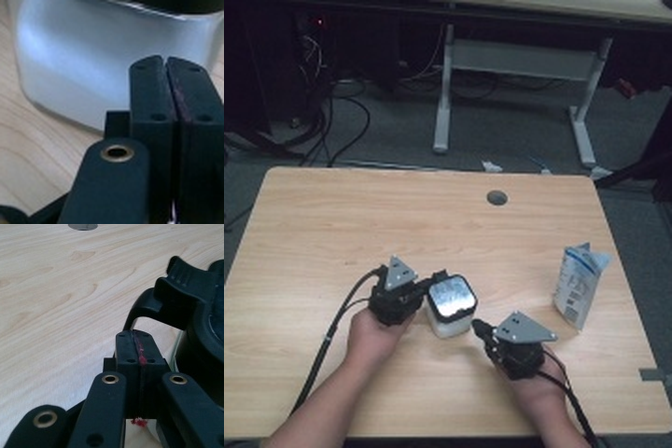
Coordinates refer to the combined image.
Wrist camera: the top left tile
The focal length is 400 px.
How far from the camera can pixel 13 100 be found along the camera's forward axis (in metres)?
0.162

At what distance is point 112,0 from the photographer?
0.104 m

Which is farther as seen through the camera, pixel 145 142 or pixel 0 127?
pixel 0 127

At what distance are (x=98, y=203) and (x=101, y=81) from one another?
60 mm

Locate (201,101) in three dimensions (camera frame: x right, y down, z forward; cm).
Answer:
(1.9, -0.2, 8.5)

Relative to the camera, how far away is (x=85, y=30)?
4.49 inches

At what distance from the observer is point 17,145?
149 mm

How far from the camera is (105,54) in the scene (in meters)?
0.108

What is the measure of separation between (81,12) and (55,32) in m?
0.015

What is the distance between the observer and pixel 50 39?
0.418 ft

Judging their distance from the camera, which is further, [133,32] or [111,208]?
[133,32]

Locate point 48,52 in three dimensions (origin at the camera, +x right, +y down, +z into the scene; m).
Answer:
(-0.021, -0.020, 0.131)

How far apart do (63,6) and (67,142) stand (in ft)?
0.183

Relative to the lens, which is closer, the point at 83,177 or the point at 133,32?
the point at 83,177

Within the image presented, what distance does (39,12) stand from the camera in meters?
0.120

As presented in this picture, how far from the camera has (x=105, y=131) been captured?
90 mm

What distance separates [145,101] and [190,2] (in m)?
0.029
